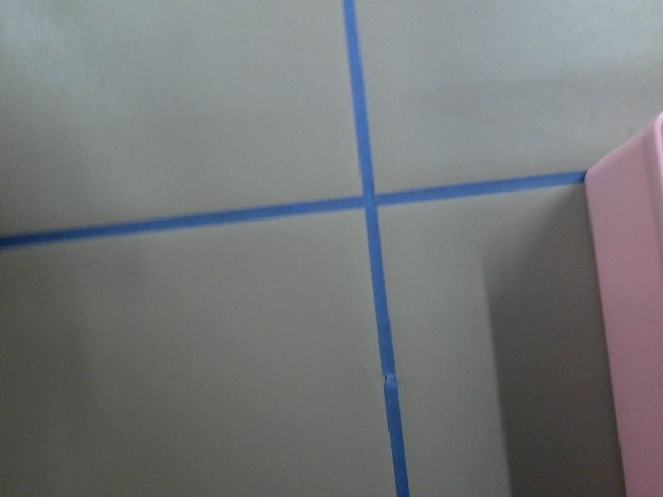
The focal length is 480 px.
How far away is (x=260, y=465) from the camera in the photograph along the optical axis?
36.1 cm

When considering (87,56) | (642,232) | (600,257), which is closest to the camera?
(642,232)

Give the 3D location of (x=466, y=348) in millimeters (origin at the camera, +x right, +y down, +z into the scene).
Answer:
(101, 73, 362)

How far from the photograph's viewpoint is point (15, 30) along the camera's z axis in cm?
38.8

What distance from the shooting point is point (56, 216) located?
378 mm

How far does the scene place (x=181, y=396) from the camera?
1.203 ft

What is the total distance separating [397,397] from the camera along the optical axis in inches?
14.23

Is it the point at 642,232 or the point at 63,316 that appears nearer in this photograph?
the point at 642,232

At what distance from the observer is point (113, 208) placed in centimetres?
37.7

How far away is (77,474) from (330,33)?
1.290 feet

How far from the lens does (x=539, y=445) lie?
0.36 metres

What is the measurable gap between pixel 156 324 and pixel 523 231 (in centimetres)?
28.9

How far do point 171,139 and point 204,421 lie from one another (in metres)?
0.22

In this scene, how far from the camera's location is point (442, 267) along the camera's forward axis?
367 millimetres

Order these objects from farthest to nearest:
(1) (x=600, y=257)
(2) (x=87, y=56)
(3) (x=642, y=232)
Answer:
1. (2) (x=87, y=56)
2. (1) (x=600, y=257)
3. (3) (x=642, y=232)

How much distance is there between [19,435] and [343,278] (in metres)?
0.28

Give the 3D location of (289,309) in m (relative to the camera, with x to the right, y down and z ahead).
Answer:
(-0.032, 0.044, 0.368)

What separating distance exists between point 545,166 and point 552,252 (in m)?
0.07

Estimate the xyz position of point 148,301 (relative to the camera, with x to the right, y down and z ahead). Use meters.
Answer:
(-0.142, 0.039, 0.372)

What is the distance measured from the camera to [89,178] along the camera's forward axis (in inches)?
14.94

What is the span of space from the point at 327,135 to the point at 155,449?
274mm

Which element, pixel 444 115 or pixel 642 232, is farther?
pixel 444 115
